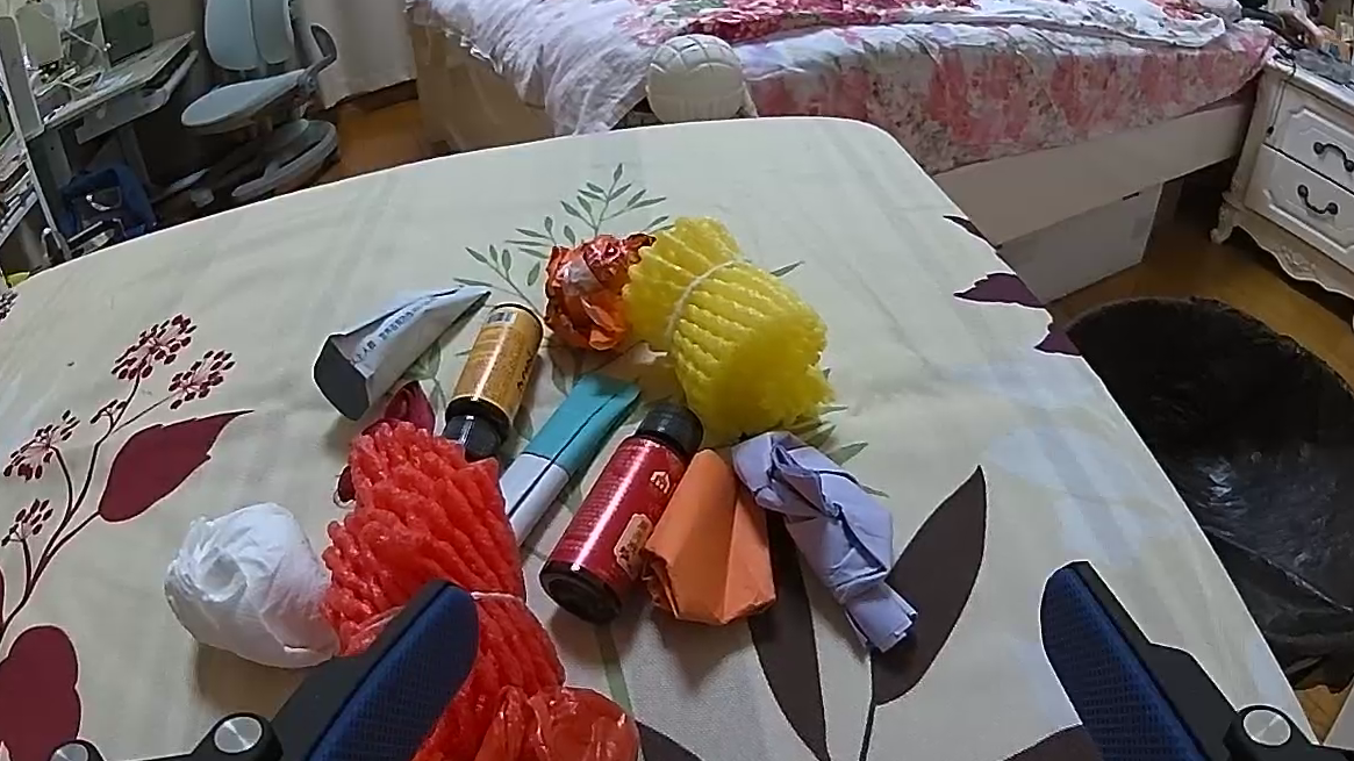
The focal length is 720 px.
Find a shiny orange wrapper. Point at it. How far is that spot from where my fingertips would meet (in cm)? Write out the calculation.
Where the fingertips would meet: at (751, 568), depth: about 13.1 cm
Shiny orange wrapper: at (590, 288), depth: about 25.4 cm
Forward = object depth - fingertip depth = 25.4 - 13.1 = 12.3 cm
Right of the fingertips: about -5.9 cm
Down from the fingertips: about -6.9 cm
Total distance = sqrt(forward^2 + right^2 + down^2) = sqrt(12.3^2 + (-5.9)^2 + (-6.9)^2) = 15.3 cm
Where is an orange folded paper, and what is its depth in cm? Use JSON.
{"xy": [714, 553], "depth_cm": 19.0}
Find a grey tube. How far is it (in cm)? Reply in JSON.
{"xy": [395, 339], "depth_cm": 24.6}
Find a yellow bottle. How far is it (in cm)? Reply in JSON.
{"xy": [500, 364], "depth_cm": 23.7}
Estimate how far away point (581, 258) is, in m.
0.261
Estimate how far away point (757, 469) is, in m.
0.202
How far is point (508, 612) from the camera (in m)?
0.148
